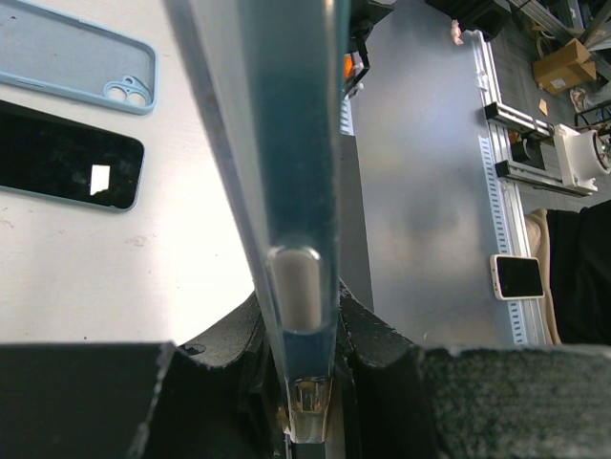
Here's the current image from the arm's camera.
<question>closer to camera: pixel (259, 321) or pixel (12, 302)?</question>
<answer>pixel (259, 321)</answer>
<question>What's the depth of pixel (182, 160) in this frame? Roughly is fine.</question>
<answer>approximately 15 inches</answer>
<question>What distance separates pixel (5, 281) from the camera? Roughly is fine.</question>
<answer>approximately 11 inches</answer>
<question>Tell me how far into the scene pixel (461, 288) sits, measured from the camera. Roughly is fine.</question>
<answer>approximately 23 inches</answer>
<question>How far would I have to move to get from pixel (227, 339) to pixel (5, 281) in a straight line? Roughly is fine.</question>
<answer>approximately 11 inches</answer>
